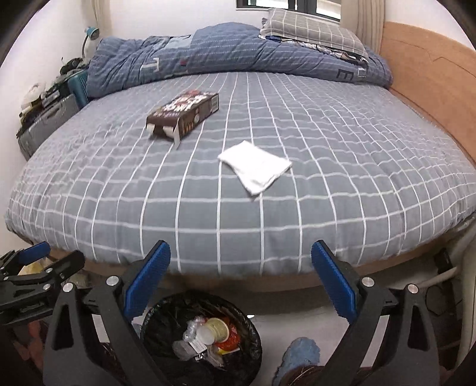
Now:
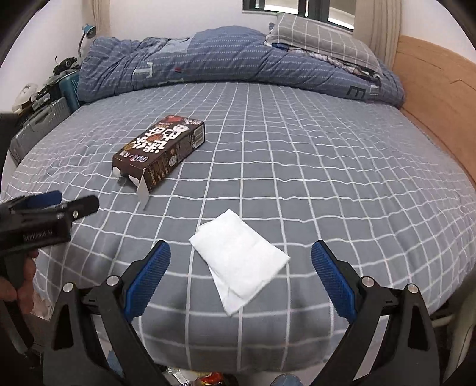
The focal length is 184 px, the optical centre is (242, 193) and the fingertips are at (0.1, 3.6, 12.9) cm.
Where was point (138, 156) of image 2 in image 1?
[170, 113]
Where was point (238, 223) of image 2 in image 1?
[252, 147]
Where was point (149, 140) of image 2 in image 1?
[177, 104]
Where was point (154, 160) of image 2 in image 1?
[185, 114]
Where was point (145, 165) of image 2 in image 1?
[178, 117]
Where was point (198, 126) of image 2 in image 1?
[214, 95]
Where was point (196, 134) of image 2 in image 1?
[213, 101]
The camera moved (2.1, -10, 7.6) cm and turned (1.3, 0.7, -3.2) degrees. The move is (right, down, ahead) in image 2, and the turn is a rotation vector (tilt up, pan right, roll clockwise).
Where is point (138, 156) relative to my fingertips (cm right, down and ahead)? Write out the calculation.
In image 1: (170, 113)
Lens distortion: too large to triangulate
Estimated depth ≈ 23.9 cm
Right of the camera ≈ -15.6 cm
Down from the camera ≈ -5.7 cm
From the fingertips = (right, down, depth) - fingertips = (-15.6, -5.7, 23.9) - (0.1, 3.6, 12.9) = (-15.7, -9.3, 11.0) cm
Between the fingers? no
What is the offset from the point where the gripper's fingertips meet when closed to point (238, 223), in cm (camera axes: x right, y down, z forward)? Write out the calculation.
In image 1: (252, 147)
Lens distortion: small
Without the rotation = (252, 147) rotated by (-1.3, -0.7, 3.2) degrees = (252, 152)
Parallax in y = 152 - 223 = -71 px
Pixels from centre = 152 - 193 = -41 px
Depth = (focal length * move down - pixels from centre * move ahead) / parallax = (184 * (-10) - (-41) * 7.6) / (-71) = (-1840 - (-311.6)) / (-71) = -1528.4 / (-71) = 21.5 cm
Right of the camera = (x - centre x) * depth / focal length = (238 - 242) * 21.5 / 184 = -0.5 cm
Down from the camera = (y - centre y) * depth / focal length = (223 - 193) * 21.5 / 184 = 3.5 cm
From the fingertips = (right, down, depth) - fingertips = (-0.5, 3.5, 21.5) - (0.1, 3.6, 12.9) = (-0.6, -0.1, 8.6) cm
Between the fingers? no
